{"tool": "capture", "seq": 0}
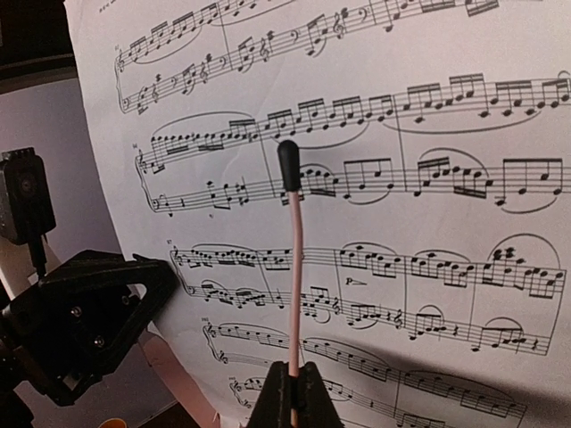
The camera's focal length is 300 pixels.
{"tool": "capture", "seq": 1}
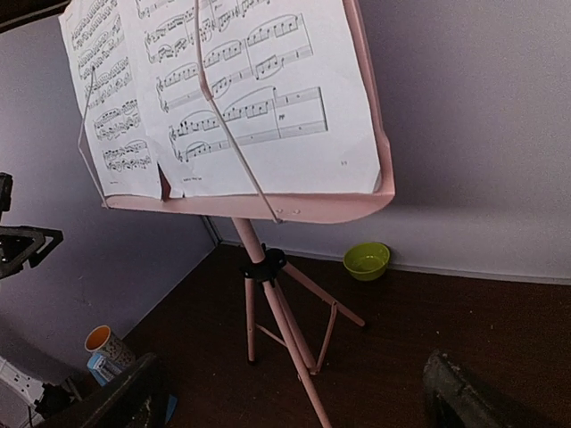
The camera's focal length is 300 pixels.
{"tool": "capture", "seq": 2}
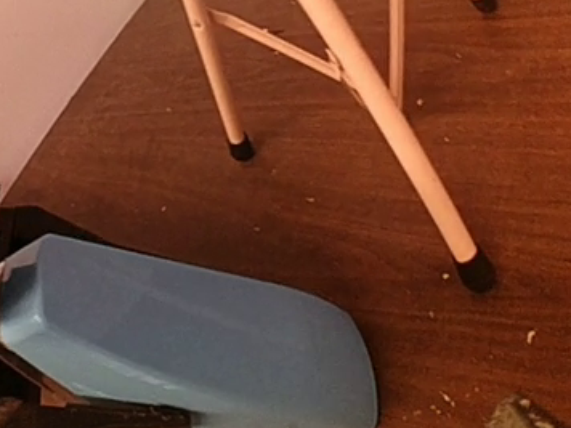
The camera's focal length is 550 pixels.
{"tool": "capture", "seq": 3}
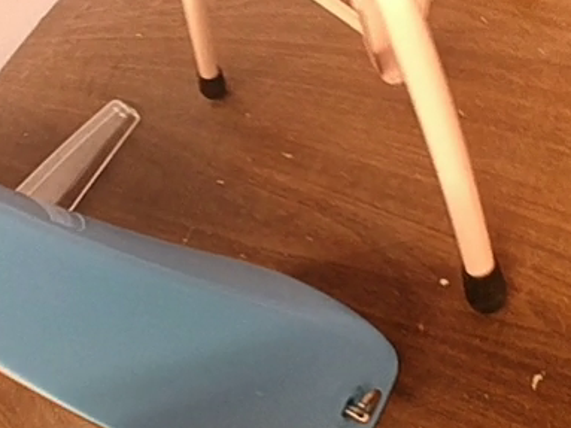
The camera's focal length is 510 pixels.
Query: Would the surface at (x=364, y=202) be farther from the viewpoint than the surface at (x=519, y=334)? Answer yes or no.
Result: yes
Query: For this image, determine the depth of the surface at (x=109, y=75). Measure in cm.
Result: Estimated at 46.4 cm.
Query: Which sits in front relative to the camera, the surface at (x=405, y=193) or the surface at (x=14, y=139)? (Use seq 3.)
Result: The surface at (x=405, y=193) is closer.
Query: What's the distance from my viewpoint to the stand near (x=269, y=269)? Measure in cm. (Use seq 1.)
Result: It's 36.8 cm away.
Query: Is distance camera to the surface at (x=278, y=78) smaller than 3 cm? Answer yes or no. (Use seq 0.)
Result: no
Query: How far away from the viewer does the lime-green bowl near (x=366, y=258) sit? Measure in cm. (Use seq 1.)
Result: Somewhere near 74.2 cm.
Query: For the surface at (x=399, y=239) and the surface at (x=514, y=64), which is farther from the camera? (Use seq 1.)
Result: I think the surface at (x=399, y=239).
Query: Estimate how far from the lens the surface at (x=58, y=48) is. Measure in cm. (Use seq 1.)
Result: About 58.7 cm from the camera.
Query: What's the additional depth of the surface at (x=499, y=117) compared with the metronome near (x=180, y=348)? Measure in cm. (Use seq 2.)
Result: 14.7 cm.
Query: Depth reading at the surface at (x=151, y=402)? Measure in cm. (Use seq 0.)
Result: Close to 70.5 cm.
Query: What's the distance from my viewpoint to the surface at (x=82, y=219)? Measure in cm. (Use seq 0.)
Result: The camera is 61.1 cm from the surface at (x=82, y=219).
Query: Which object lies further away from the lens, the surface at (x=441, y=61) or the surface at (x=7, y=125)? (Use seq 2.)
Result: The surface at (x=7, y=125) is farther.
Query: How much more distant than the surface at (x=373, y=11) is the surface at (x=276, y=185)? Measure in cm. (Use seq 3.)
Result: Depth difference is 6.6 cm.
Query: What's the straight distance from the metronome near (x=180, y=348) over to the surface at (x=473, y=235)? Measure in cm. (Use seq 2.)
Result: roughly 19.8 cm
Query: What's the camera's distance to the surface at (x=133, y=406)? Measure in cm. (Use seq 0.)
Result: Around 67.0 cm.
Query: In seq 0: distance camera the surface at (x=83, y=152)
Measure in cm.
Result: Its depth is about 60.7 cm.
